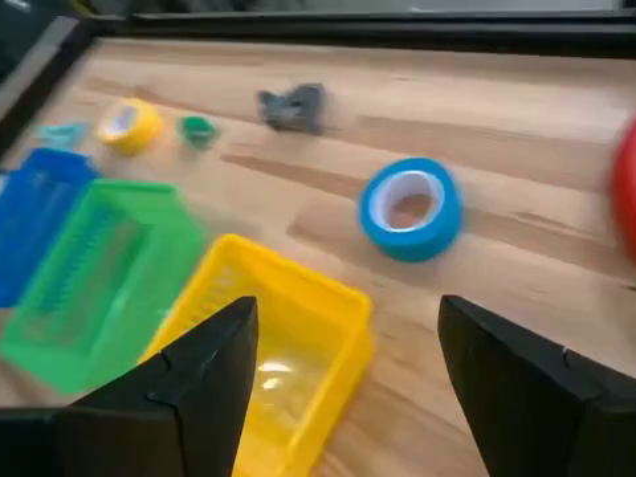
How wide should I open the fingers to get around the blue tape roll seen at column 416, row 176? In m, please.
Probably around 0.060 metres.
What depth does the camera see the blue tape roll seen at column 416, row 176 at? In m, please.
I'd estimate 0.268 metres.
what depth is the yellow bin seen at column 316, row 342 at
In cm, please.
It's roughly 27.1 centimetres from the lens.
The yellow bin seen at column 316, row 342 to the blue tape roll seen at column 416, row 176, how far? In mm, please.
Close to 122 millimetres.
